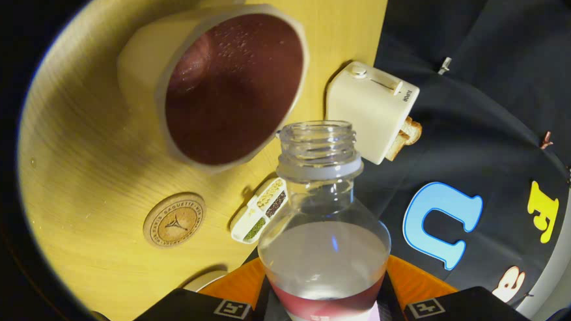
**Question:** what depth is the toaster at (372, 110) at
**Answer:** 33.6 cm.

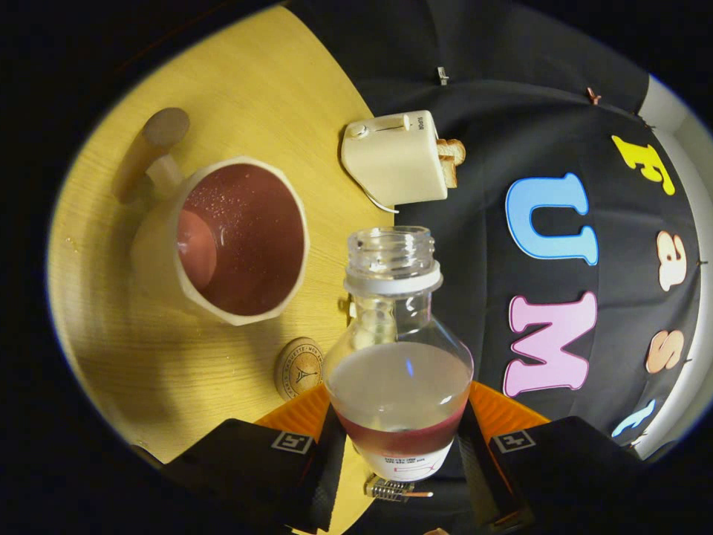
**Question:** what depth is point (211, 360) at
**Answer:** 15.2 cm.

